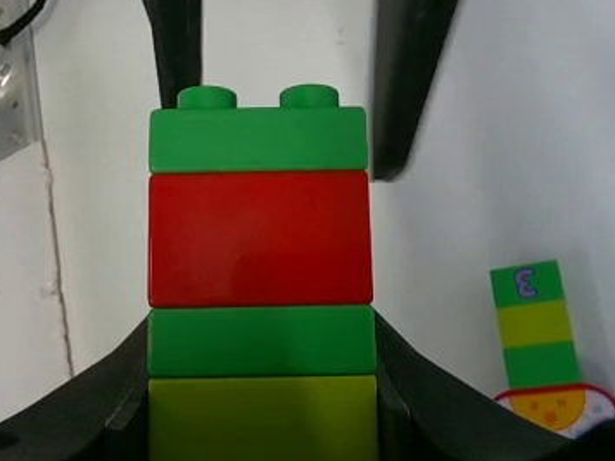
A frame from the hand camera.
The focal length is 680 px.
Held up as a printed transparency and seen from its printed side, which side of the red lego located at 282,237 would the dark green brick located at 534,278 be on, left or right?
Right.
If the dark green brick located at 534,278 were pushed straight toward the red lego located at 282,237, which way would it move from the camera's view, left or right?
Left.
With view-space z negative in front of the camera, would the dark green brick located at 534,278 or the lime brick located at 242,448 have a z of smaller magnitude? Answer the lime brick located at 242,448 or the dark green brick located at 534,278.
The lime brick.
